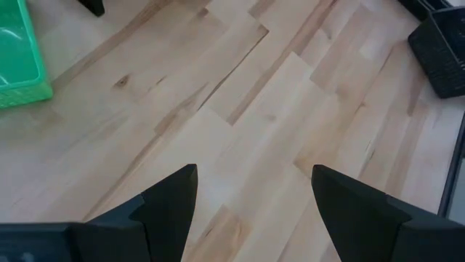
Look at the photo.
Please state the horizontal and vertical adjustment that aligns the gripper's axis with the green basket at (25, 84). Left 180 mm / up 28 mm.
how far do I still have to push forward to be even with the green basket at (25, 84) 93 mm.
